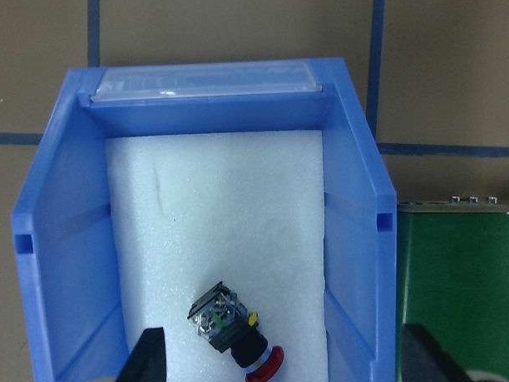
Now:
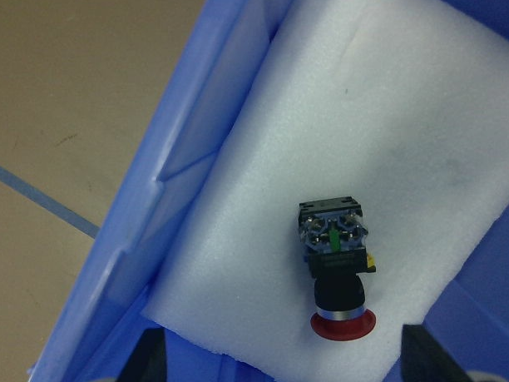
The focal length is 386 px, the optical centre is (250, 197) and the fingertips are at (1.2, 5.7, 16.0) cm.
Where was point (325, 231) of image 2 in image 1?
[209, 320]
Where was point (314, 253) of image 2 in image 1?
[212, 337]
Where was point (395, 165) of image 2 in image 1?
[236, 244]
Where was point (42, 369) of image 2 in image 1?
out of view
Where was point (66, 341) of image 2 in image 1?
out of view
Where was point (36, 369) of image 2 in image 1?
out of view
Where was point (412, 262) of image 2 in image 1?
[290, 296]
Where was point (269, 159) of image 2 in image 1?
[154, 289]
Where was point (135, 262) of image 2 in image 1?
out of view
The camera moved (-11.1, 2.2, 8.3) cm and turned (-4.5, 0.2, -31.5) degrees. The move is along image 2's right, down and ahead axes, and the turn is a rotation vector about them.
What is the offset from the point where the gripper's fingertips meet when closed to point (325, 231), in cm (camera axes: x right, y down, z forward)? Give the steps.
Match in image 1: (209, 320)
Lens distortion: small
With the camera's turn undone = (209, 320) rotated by (4.5, -0.2, 31.5) degrees = (159, 250)
Disparity in x = 159 - 325 = -166 px
Pixels from centre = 159 - 250 = -91 px
Depth = (focal length * move right - pixels from centre * move ahead) / disparity = (386 * (-11.1) - (-91) * 8.3) / (-166) = (-4284.6 - (-755.3)) / (-166) = -3529.3 / (-166) = 21.3 cm
Right of the camera = (x - centre x) * depth / focal length = (325 - 250) * 21.3 / 386 = 4.1 cm
Down from the camera = (y - centre y) * depth / focal length = (231 - 197) * 21.3 / 386 = 1.9 cm
From the fingertips = (right, down, depth) - fingertips = (4.1, 1.9, 21.3) - (1.2, 5.7, 16.0) = (2.9, -3.8, 5.3) cm
If I closed now, would that point be between the fingertips? no
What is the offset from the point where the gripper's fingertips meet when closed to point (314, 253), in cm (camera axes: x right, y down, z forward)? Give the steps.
Match in image 1: (212, 337)
Lens distortion: small
With the camera's turn undone = (212, 337) rotated by (4.5, -0.2, 31.5) degrees = (153, 266)
Disparity in x = 153 - 314 = -161 px
Pixels from centre = 153 - 250 = -97 px
Depth = (focal length * move right - pixels from centre * move ahead) / disparity = (386 * (-11.1) - (-97) * 8.3) / (-161) = (-4284.6 - (-805.1)) / (-161) = -3479.5 / (-161) = 21.6 cm
Right of the camera = (x - centre x) * depth / focal length = (314 - 250) * 21.6 / 386 = 3.6 cm
Down from the camera = (y - centre y) * depth / focal length = (253 - 197) * 21.6 / 386 = 3.1 cm
From the fingertips = (right, down, depth) - fingertips = (3.6, 3.1, 21.6) - (1.2, 5.7, 16.0) = (2.4, -2.6, 5.6) cm
If I closed now, would that point be between the fingertips? no
